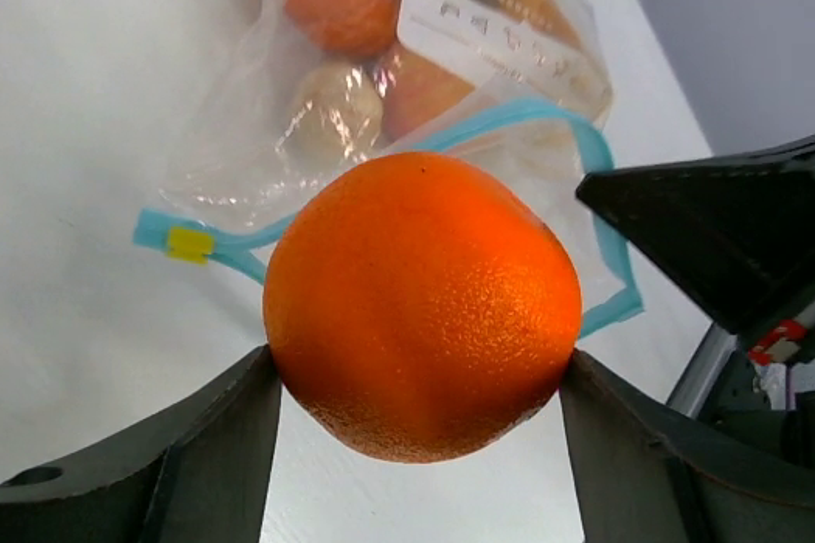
Can I get the width of the orange ball at pixel (423, 303) (centimetres)?
=> Roughly 6.6 centimetres.
Please give distance of the orange ball at pixel (423, 303) from the white label at pixel (468, 38). I need it in centimetres.
=> Approximately 18.2 centimetres.
Tell me the distance from the viewpoint to the orange ball at pixel (423, 303). I need it in centimetres.
=> 11.8 centimetres or so.
